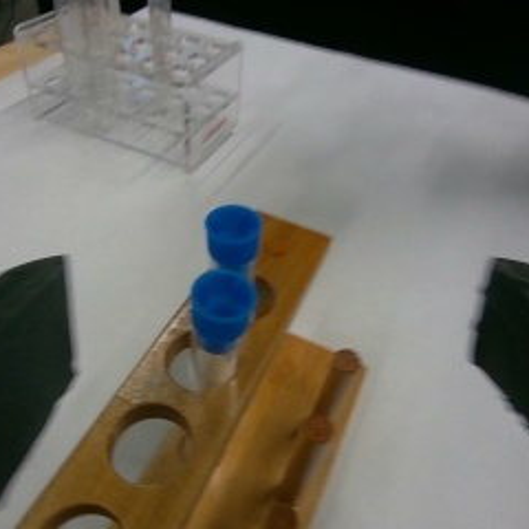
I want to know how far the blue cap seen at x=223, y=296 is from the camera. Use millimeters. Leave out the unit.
122

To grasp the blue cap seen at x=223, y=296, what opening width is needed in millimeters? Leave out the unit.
15

